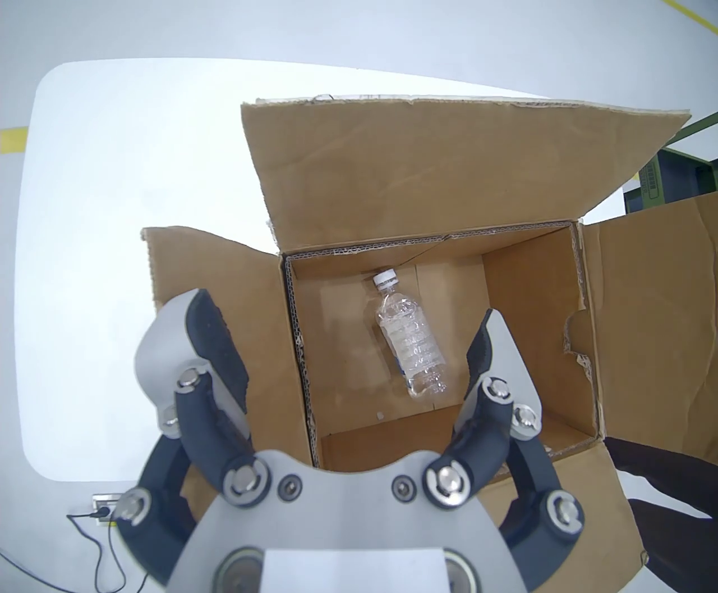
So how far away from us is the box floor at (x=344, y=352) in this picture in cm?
37.7cm
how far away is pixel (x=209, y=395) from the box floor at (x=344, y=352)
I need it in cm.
30.4cm
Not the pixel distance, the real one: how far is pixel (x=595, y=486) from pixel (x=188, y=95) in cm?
67.3cm
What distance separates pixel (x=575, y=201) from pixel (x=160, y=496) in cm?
33.1cm
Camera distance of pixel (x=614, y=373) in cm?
25.2cm
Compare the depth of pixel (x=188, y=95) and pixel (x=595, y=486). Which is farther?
pixel (x=188, y=95)
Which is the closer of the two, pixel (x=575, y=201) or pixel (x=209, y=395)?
pixel (x=209, y=395)
